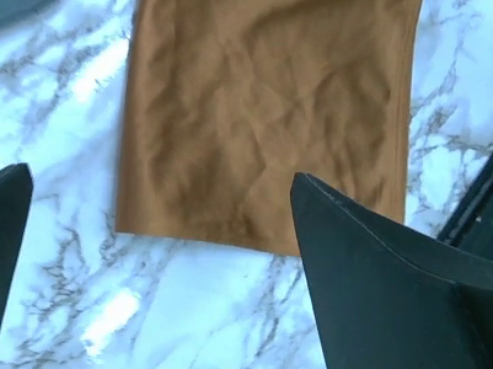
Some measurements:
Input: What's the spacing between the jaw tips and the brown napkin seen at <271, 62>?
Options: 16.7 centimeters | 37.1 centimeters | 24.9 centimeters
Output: 24.9 centimeters
